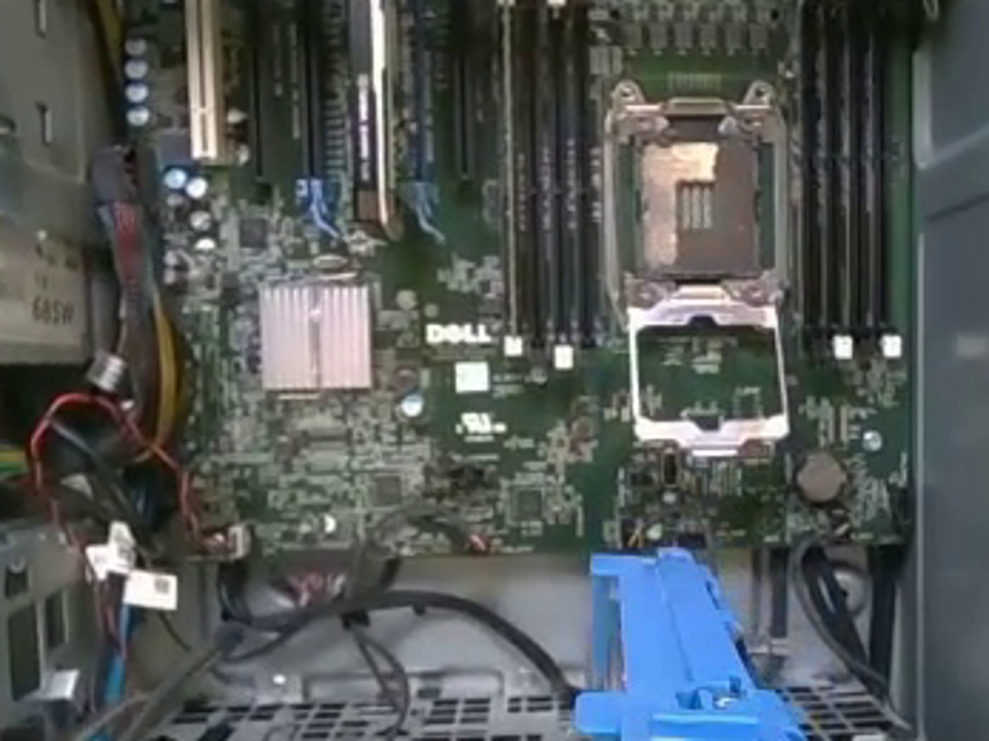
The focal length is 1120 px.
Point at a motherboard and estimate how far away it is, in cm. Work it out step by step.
Location: (520, 135)
Opposite edges: (155, 188), (907, 171)
Size in the image = sqrt((907 - 155)^2 + (188 - 171)^2) = 752 px
Physical size: about 30.9 cm
Distance = focal length * physical size / size in the image = 1120 * 30.9 / 752 = 46.0 cm
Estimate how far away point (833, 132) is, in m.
0.465
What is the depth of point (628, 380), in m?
0.468
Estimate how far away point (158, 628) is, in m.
0.433
